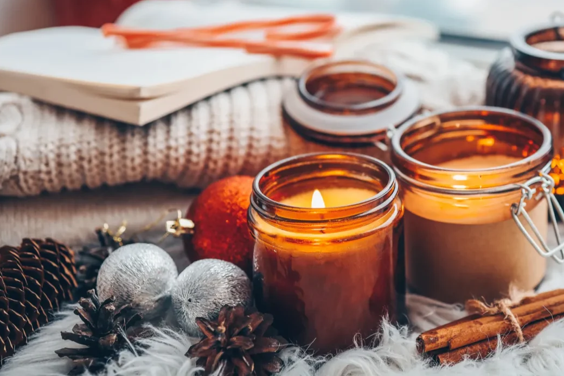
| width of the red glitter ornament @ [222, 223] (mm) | 46 |
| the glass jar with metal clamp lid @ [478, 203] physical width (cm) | 8 |
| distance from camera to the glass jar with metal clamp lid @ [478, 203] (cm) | 55 |
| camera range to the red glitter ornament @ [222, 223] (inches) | 23 |
